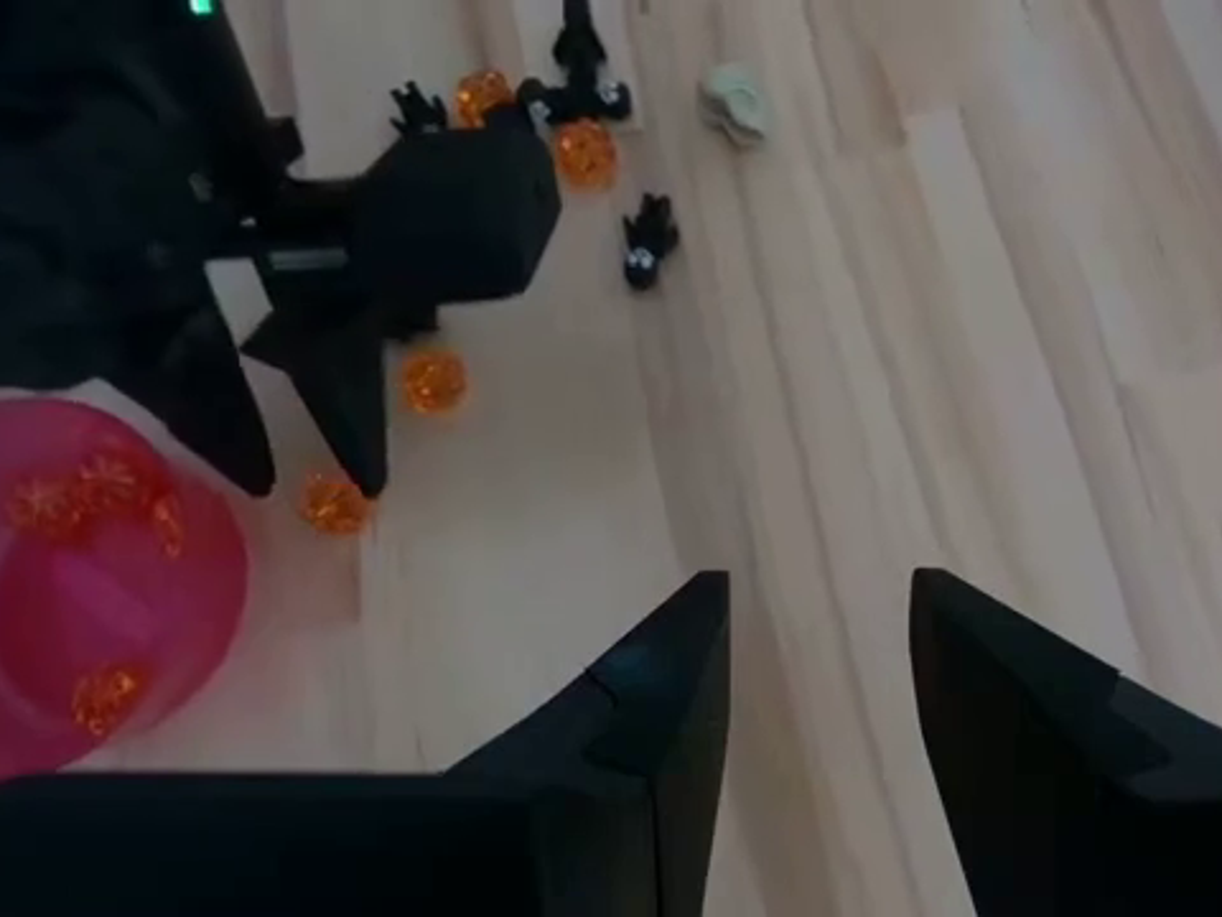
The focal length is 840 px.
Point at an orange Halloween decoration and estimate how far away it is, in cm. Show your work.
Location: (584, 141)
Edges: (585, 120), (585, 189)
Span in the image = 189 - 120 = 69 px
Real span: about 2.6 cm
Depth = focal length * real span / span in the image = 840 * 2.6 / 69 = 31.7 cm
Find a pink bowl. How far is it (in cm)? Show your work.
Location: (80, 599)
Edges: (80, 406), (80, 755)
Span in the image = 755 - 406 = 349 px
Real span: about 12.2 cm
Depth = focal length * real span / span in the image = 840 * 12.2 / 349 = 29.4 cm
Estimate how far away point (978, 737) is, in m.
0.08
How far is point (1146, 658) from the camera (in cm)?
27.8
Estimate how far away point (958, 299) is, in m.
0.31
